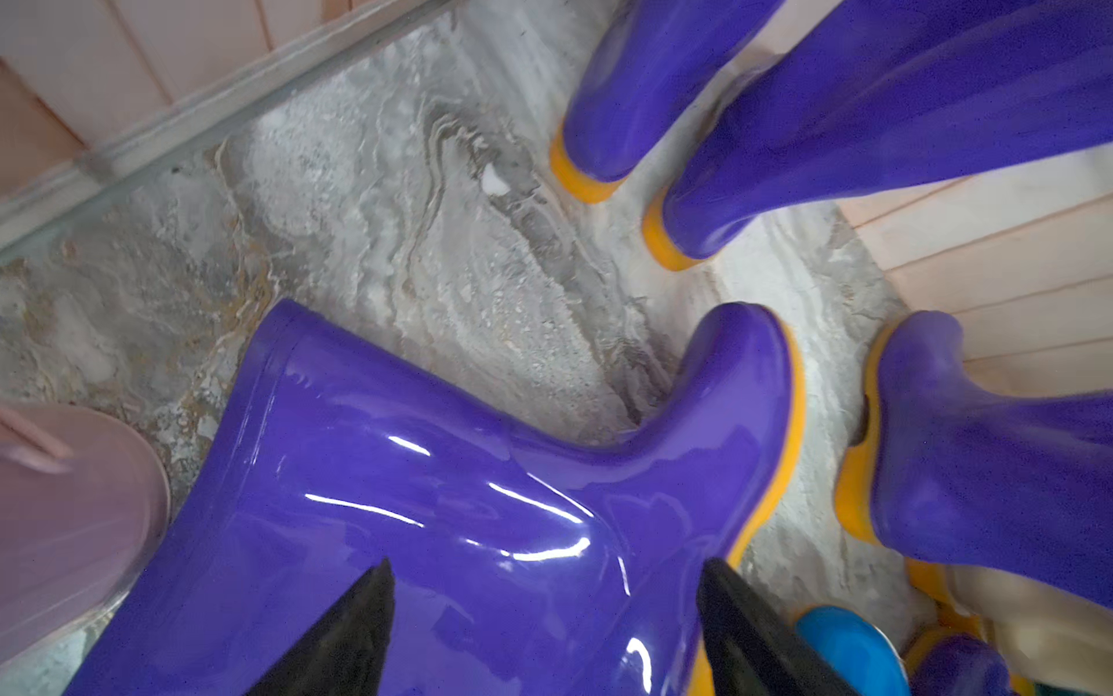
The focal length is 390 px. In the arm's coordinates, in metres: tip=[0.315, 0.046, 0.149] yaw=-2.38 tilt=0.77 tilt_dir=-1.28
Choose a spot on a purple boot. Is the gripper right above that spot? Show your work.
Purple boot: pixel (422, 482)
Spot straight below the gripper: (462, 510)
Gap right in the image ≈ -0.018 m
Gap up in the image ≈ 0.013 m
Image right, in the arm's axes = (cos(yaw), sin(yaw)) = (cos(-2.38), sin(-2.38)) = (-0.724, -0.690)
Image up, in the arm's axes = (-sin(yaw), cos(yaw)) = (0.690, -0.724)
Move = gap right × image right + gap up × image up = -0.018 × (-0.724, -0.690) + 0.013 × (0.690, -0.724) = (0.022, 0.003) m
Target = tip + move = (0.315, 0.046) + (0.022, 0.003) = (0.337, 0.049) m
Distance to move = √(0.022² + 0.003²) = 0.022 m
Lined up (within 0.02 m)? 0.022 ≥ 0.02, so no
